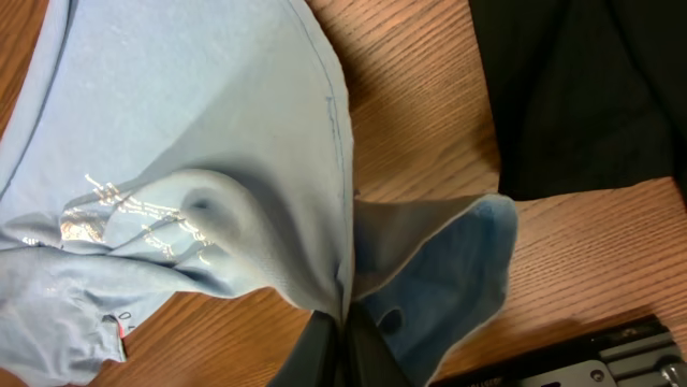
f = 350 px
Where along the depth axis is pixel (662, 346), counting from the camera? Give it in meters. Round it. 0.27m.
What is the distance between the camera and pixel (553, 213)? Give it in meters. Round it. 0.27m.
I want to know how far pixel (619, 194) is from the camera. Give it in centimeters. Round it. 25cm.
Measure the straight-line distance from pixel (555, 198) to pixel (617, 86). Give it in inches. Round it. 3in.
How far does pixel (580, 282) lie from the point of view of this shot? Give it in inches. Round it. 11in.
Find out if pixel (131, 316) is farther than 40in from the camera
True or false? False.
